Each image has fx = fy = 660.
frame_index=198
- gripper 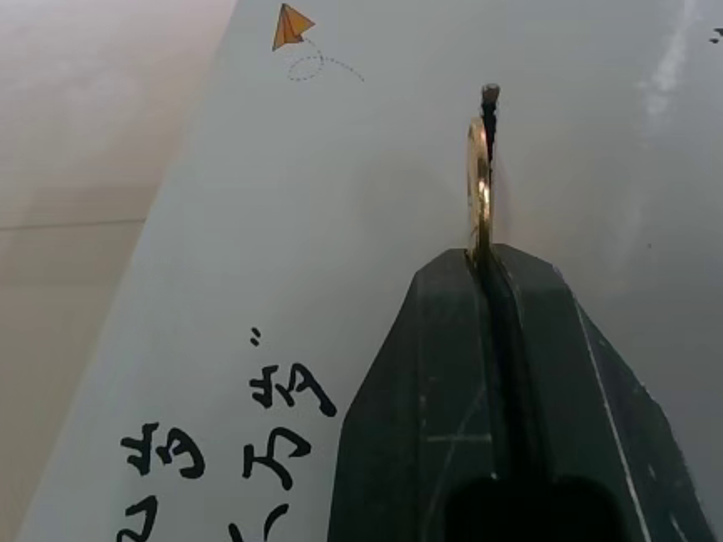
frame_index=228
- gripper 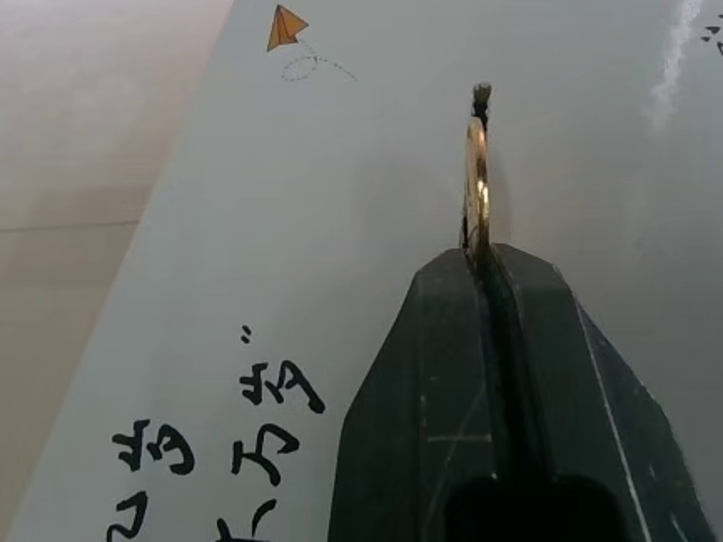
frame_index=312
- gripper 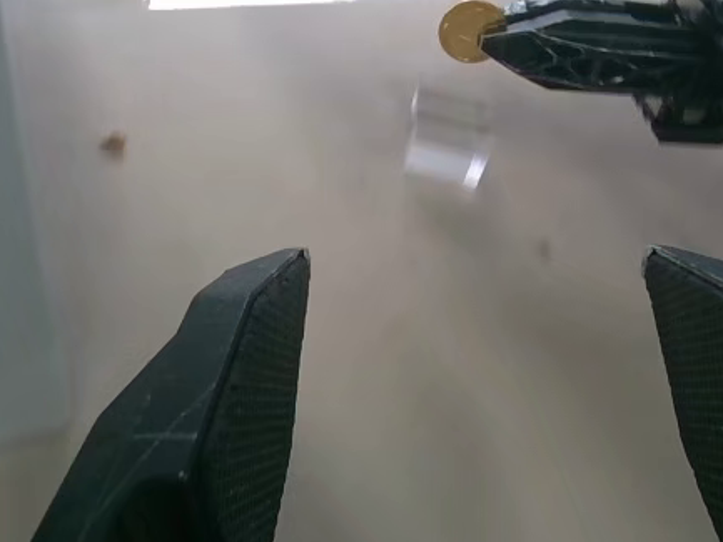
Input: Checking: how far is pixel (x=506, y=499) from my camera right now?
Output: 6.7in
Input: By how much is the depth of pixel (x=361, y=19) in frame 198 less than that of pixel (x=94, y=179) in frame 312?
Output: 3.0in
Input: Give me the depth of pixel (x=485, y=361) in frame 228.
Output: 2.6in
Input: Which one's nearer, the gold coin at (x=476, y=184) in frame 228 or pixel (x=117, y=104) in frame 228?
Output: the gold coin at (x=476, y=184) in frame 228
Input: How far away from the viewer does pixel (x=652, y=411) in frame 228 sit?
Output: 2.5in
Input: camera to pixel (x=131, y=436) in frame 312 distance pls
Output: 2.5in
